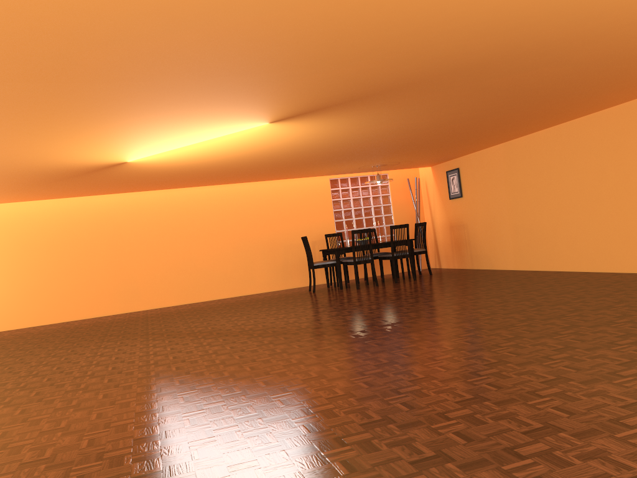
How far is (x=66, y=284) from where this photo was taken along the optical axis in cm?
790

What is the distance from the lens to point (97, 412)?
276 cm

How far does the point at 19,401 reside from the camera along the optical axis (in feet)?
10.6

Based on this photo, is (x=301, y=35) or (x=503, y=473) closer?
(x=503, y=473)

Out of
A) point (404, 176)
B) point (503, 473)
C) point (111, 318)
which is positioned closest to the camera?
point (503, 473)

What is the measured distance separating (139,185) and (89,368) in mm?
3660

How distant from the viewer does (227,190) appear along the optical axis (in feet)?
28.3

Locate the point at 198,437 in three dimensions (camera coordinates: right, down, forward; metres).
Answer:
(-0.48, 0.79, 2.21)

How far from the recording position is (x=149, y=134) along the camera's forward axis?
14.3 ft

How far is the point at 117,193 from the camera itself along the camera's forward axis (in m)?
8.15

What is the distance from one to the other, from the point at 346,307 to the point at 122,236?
4095 millimetres

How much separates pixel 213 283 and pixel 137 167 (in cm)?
307

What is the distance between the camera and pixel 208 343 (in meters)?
4.46

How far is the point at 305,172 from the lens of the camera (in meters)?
7.97

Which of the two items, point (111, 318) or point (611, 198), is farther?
point (111, 318)

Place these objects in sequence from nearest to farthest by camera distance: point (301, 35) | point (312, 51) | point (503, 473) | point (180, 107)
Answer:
point (503, 473) < point (301, 35) < point (312, 51) < point (180, 107)

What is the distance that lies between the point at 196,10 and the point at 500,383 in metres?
2.04

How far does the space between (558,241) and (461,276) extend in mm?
1349

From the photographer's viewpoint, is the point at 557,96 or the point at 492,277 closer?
the point at 557,96

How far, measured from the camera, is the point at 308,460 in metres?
1.84

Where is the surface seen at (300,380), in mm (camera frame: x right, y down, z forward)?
(-97, 749, 2918)

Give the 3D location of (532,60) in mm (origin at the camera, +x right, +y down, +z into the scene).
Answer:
(1383, -1158, 3570)

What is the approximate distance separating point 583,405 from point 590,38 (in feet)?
7.46
